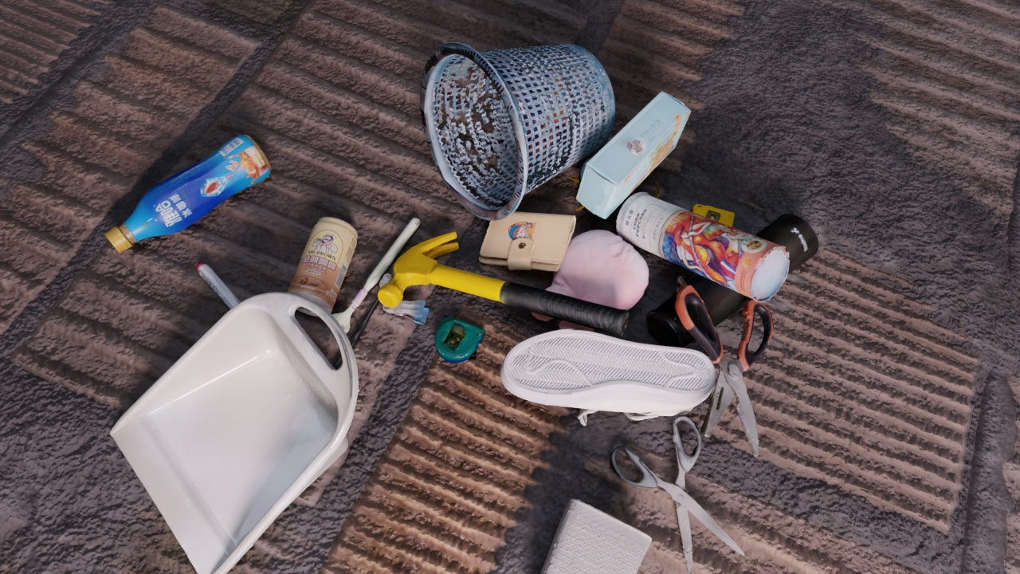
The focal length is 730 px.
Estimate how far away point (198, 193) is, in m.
0.919
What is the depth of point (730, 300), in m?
0.899
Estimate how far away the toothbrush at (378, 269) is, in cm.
94.0
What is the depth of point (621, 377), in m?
0.803
